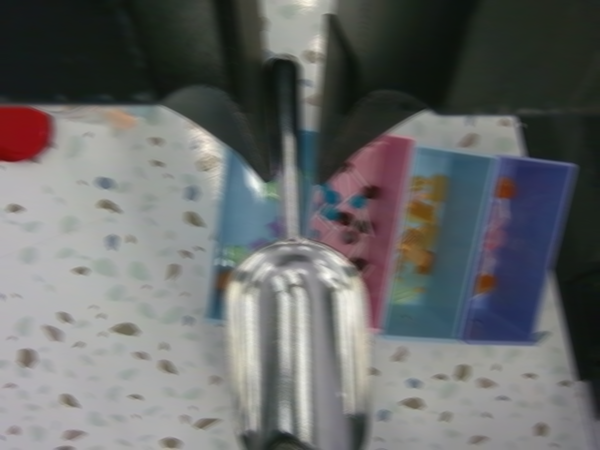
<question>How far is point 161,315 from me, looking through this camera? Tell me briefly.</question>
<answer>Roughly 374mm from the viewpoint.</answer>
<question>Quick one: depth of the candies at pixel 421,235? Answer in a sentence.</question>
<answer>It's roughly 376mm from the lens.</answer>
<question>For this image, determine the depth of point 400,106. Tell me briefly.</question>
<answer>Estimated at 75mm.</answer>
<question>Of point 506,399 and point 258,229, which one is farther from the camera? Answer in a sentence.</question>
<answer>My answer is point 506,399.</answer>
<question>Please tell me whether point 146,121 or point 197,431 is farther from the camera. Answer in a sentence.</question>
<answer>I think point 197,431.</answer>
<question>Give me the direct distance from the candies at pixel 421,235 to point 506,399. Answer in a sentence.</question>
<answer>I get 238mm.</answer>
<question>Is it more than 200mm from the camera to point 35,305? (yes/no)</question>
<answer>Yes</answer>
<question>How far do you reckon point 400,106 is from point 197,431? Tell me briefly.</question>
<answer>About 433mm.</answer>
